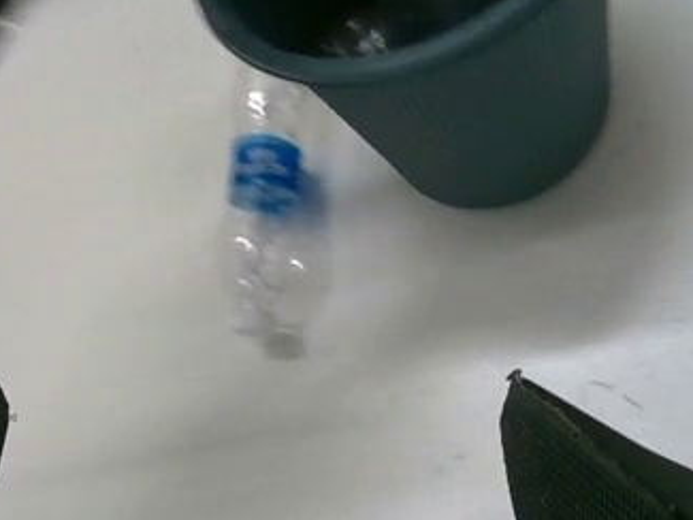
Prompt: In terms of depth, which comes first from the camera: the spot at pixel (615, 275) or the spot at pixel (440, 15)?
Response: The spot at pixel (440, 15).

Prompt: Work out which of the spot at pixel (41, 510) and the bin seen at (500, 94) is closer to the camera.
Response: The bin seen at (500, 94).

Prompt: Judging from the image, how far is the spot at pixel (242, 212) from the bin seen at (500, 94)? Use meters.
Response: Roughly 0.29m.

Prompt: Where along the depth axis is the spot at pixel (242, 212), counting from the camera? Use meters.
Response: Roughly 0.66m.

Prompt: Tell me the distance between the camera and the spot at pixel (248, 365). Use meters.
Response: Roughly 0.64m.

